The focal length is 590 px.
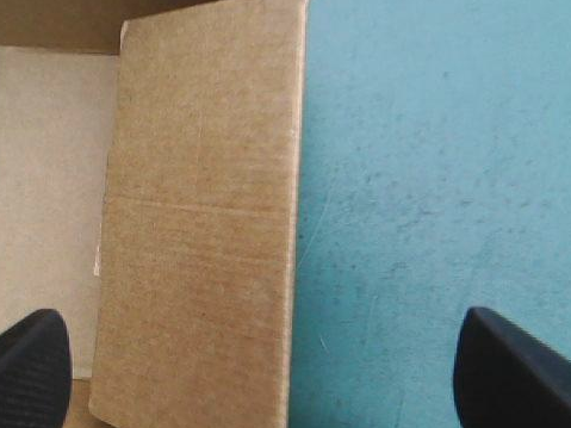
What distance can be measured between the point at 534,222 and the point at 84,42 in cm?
25.1

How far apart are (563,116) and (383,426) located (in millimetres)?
182

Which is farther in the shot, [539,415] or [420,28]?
[420,28]

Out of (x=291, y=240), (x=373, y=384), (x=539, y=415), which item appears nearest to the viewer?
(x=539, y=415)

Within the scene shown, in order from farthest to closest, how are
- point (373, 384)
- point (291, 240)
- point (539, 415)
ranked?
point (373, 384) → point (291, 240) → point (539, 415)

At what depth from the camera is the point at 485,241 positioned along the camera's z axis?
30.7 centimetres

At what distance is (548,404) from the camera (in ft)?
0.297

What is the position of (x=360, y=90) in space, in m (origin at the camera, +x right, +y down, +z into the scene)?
(0.040, -0.067, 0.317)

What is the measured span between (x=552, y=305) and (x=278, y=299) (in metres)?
0.183

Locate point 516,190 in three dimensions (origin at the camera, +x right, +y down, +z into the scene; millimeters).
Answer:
(117, -12, 309)

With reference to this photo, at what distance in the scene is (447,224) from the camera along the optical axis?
1.012 feet

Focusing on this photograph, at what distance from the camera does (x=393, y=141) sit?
1.030 feet

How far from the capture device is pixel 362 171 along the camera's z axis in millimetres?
313

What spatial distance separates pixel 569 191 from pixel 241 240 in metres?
0.198

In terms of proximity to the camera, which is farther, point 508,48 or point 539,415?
point 508,48

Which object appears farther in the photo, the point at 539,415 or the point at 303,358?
the point at 303,358

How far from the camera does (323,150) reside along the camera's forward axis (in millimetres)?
314

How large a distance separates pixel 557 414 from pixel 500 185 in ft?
0.775

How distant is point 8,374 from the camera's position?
94 mm

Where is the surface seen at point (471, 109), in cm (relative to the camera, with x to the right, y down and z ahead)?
(9.7, -5.5, 31.4)

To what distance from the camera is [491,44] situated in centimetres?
31.8

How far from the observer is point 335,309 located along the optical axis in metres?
0.306

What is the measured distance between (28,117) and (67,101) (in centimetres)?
2.3
